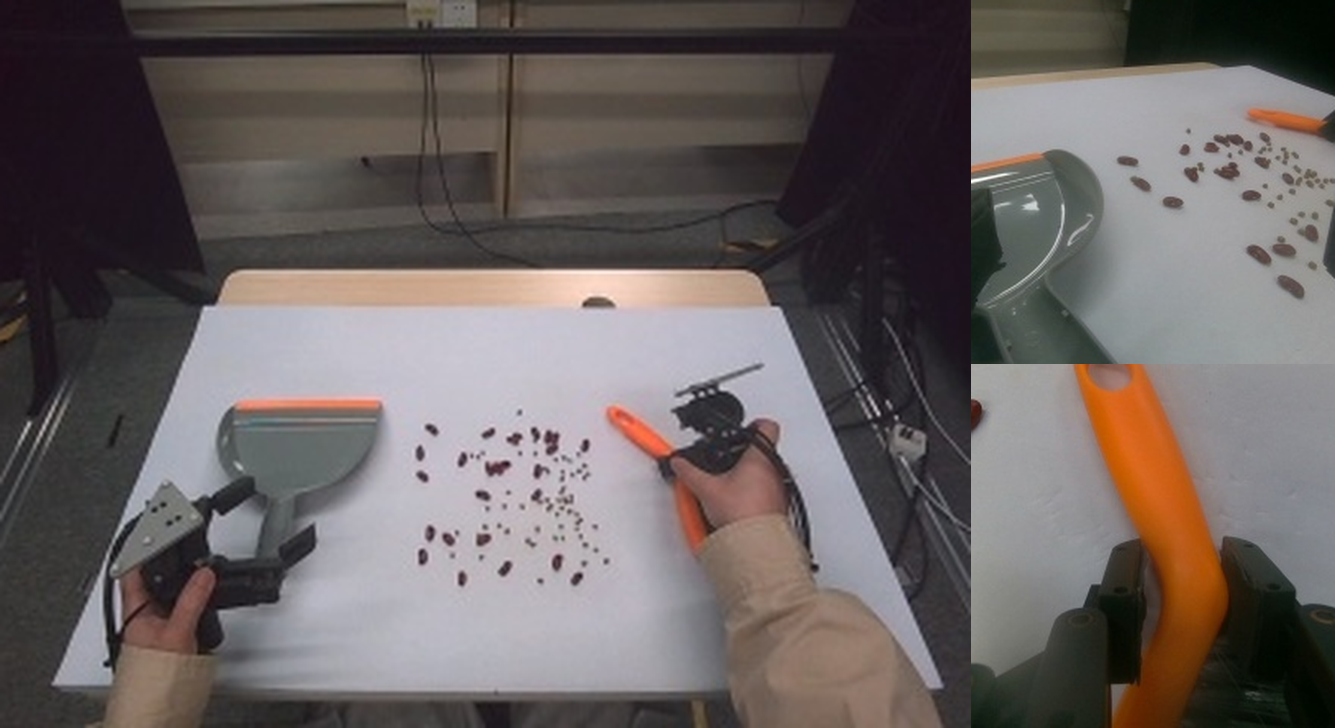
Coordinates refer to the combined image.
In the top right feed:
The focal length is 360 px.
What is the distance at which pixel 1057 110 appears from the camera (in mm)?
378

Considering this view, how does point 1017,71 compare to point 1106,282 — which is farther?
point 1017,71

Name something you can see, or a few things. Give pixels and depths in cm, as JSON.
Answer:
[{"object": "dustpan", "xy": [1024, 220], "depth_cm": 22.1}]

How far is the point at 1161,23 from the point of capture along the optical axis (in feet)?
4.88

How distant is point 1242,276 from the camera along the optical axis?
217 millimetres

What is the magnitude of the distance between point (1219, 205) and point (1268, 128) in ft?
0.66

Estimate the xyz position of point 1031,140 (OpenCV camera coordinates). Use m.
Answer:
(-0.111, -0.038, 0.315)

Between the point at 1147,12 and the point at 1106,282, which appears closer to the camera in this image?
the point at 1106,282

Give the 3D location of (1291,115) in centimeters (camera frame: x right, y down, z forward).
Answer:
(16.6, -8.0, 44.3)

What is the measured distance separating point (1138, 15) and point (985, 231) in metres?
1.64

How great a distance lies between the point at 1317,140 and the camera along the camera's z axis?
43.3cm

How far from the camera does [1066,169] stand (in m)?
0.26

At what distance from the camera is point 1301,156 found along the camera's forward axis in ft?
1.26

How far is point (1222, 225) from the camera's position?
25.7cm

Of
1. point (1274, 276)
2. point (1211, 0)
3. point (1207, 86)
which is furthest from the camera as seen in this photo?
point (1211, 0)

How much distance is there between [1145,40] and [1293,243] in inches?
58.14

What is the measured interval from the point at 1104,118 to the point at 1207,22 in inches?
44.25

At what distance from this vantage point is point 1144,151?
0.33 metres
